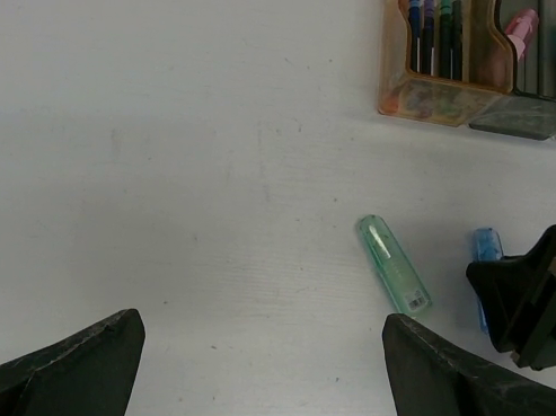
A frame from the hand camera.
Q: I'm curious how long the green pen at pixel <409, 295> is. Round it.
A: 8 cm
Q: Tell me the distance from the camera to the pink highlighter at pixel <522, 28>. Round it.
A: 38 cm
Q: How far is it from the pink highlighter at pixel <522, 28> over to the green pen at pixel <409, 295>? Round it.
A: 26 cm
Q: Would a 1 cm slot accommodate the green pen at pixel <409, 295> widthwise?
A: no
